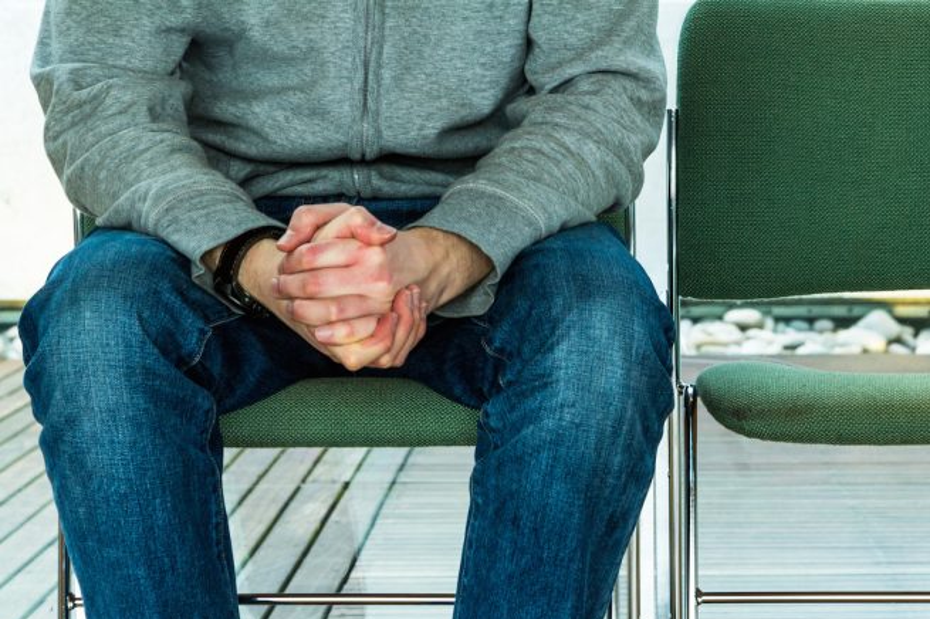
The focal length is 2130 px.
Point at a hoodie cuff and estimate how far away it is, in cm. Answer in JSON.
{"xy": [487, 233], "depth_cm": 157.4}
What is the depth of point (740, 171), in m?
2.011
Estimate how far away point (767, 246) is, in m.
2.020
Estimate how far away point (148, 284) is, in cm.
153.9
